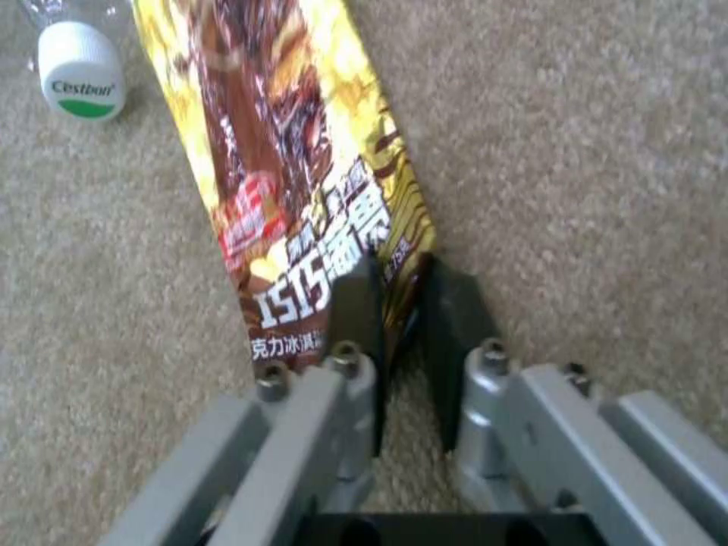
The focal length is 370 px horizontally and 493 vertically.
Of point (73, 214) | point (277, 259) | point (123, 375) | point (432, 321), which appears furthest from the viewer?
point (73, 214)

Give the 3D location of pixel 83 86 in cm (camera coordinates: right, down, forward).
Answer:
(-13.5, -6.7, 17.7)

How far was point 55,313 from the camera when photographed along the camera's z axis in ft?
0.565

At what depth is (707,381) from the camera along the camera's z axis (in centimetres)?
9.4

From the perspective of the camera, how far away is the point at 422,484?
0.111 meters

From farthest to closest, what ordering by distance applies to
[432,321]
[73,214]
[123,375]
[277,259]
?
1. [73,214]
2. [123,375]
3. [277,259]
4. [432,321]

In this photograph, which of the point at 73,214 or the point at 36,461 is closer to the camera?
the point at 36,461

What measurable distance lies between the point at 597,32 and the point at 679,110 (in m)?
0.032

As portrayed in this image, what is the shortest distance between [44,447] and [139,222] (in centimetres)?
8.0

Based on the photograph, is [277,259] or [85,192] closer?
[277,259]

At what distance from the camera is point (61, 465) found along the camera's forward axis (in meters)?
0.149

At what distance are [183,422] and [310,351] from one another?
58mm

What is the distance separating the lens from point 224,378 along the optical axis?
13.7cm

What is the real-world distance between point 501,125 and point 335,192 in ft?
0.196

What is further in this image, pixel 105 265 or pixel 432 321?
pixel 105 265

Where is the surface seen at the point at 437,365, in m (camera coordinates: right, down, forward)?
(0.020, 0.019, 0.100)

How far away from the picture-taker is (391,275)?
119 millimetres

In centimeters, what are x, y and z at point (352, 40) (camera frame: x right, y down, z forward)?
(-0.4, -6.3, 13.2)

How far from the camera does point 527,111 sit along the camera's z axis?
0.411 ft

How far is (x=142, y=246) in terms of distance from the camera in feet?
0.544

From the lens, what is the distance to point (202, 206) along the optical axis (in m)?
0.160

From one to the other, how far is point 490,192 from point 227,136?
97 millimetres

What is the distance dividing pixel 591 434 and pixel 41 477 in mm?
197
